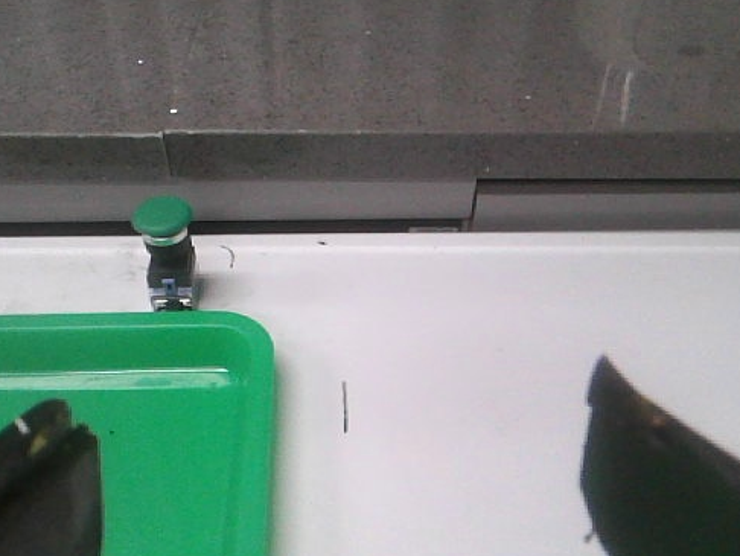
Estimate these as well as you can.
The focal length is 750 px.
Please report the distance between the lens and the green button. (Unit: cm) Round it. Format: JSON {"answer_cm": 48}
How far is the green button displaced sideways from the gripper fingers? (Unit: cm) Round it. Format: JSON Count right as positive. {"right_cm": -11}
